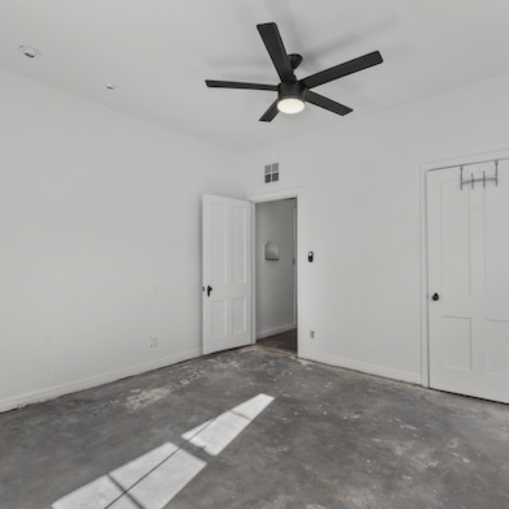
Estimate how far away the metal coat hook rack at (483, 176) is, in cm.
324.0
